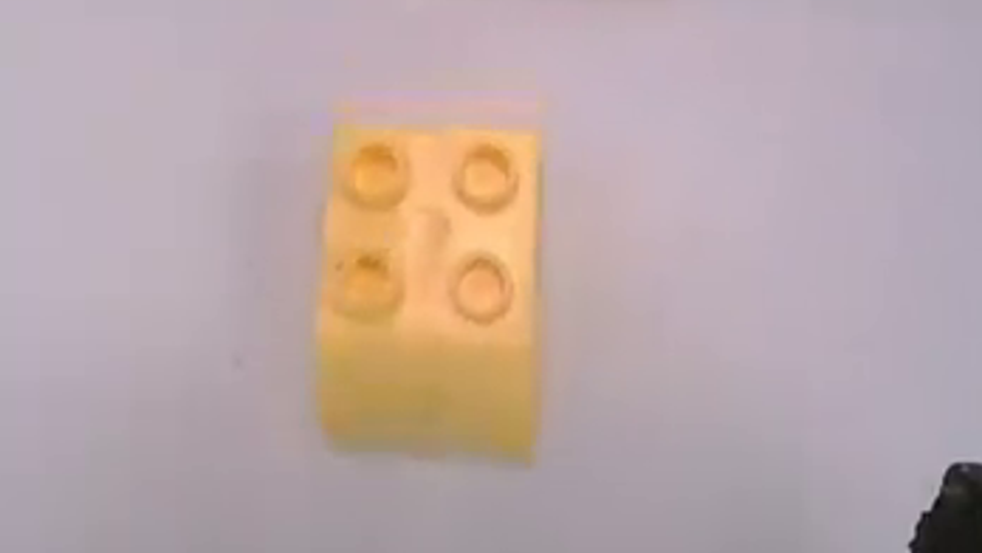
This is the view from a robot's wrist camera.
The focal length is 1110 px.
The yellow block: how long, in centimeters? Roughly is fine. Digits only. 5
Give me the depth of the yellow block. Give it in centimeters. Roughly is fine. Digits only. 16
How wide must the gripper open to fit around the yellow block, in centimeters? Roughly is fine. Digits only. 3
